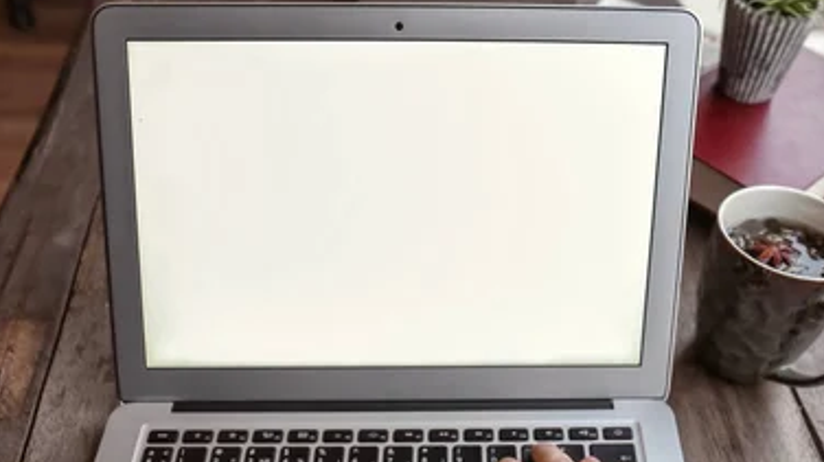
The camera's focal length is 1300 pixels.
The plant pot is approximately 0.06 m in width.
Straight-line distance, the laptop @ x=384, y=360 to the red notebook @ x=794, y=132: 0.35 m.
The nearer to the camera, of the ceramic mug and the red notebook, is the ceramic mug.
